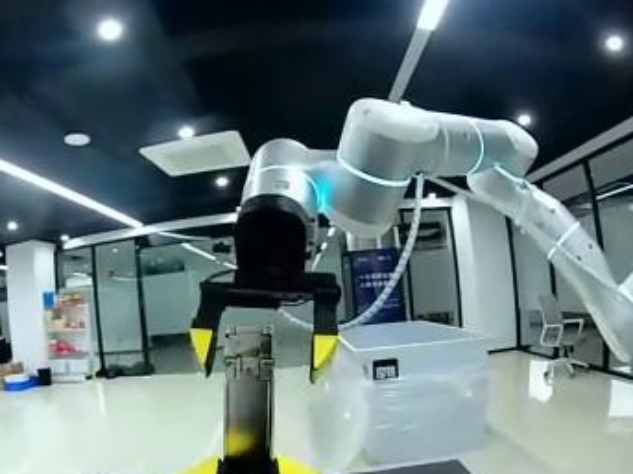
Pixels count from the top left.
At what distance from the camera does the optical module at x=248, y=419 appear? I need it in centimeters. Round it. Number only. 11
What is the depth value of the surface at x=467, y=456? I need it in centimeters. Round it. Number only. 213
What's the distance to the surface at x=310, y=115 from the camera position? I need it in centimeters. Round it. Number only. 345
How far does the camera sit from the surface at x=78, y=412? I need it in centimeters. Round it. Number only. 330
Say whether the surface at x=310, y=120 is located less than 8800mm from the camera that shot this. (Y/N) Y.
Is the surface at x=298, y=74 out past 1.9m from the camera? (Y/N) Y.
